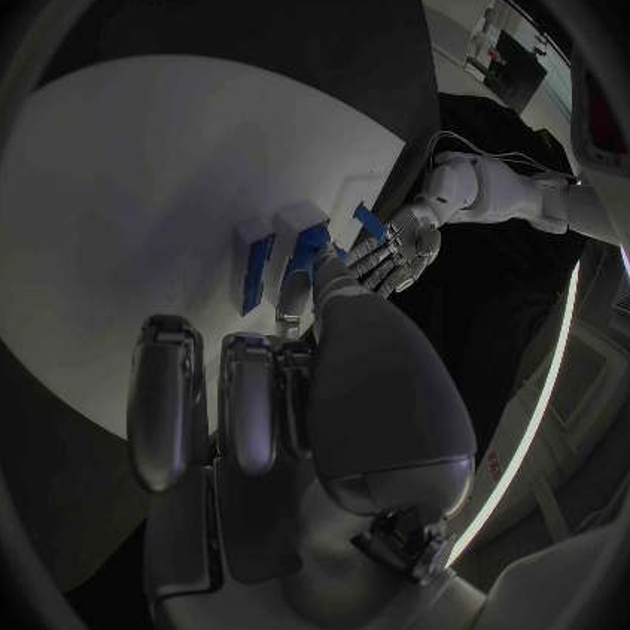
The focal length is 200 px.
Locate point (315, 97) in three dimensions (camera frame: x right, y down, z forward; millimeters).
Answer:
(0, -90, 80)

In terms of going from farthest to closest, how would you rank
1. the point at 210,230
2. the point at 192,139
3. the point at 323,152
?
the point at 323,152
the point at 210,230
the point at 192,139

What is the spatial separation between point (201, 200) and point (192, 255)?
2.2 cm

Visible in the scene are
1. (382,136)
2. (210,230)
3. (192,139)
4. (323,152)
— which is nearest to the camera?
(192,139)

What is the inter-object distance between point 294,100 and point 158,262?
3.29 inches

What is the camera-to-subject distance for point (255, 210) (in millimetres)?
99

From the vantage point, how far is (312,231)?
0.397 ft

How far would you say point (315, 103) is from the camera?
0.269ft

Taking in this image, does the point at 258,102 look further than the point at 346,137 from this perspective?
No

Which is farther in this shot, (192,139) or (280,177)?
(280,177)

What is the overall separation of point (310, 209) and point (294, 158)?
3.6 cm

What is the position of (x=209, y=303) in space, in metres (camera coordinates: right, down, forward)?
(-0.064, -0.006, 0.111)

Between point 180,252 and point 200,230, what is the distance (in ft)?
0.038

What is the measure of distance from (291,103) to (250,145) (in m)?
0.026

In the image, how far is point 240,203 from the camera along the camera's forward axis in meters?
0.088

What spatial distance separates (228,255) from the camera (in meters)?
0.102

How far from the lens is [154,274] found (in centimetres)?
6.7

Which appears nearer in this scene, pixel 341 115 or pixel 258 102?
pixel 258 102

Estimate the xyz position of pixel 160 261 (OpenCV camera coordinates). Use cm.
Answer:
(-6.4, -1.8, 6.7)

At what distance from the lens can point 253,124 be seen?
6.6cm

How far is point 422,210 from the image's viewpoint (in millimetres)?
314

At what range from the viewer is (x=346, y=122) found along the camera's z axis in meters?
0.111

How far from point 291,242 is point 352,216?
0.129m
